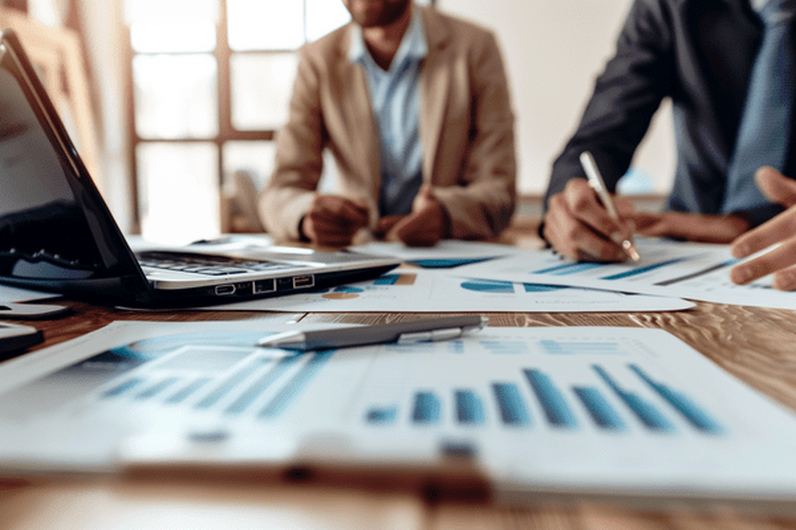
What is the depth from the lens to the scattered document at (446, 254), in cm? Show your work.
Opposite edges: (356, 251), (515, 247)
True size parallel to the image plane ≈ 22.0 cm
Apparent size = √((515 - 356)² + (251 - 247)²) = 159 px
Focal length ≈ 480 px
Distance from the camera = focal length · true size / apparent size = 480 · 22.0 / 159 = 66.4 cm
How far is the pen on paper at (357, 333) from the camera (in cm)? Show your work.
Opposite edges: (258, 346), (486, 322)
True size parallel to the image plane ≈ 11.7 cm
Apparent size = √((486 - 258)² + (346 - 322)²) = 229 px
Distance from the camera = focal length · true size / apparent size = 480 · 11.7 / 229 = 24.5 cm
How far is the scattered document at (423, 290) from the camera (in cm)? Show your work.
Opposite edges: (225, 306), (693, 303)
True size parallel to the image plane ≈ 35.8 cm
Apparent size = √((693 - 225)² + (306 - 303)²) = 468 px
Distance from the camera = focal length · true size / apparent size = 480 · 35.8 / 468 = 36.7 cm
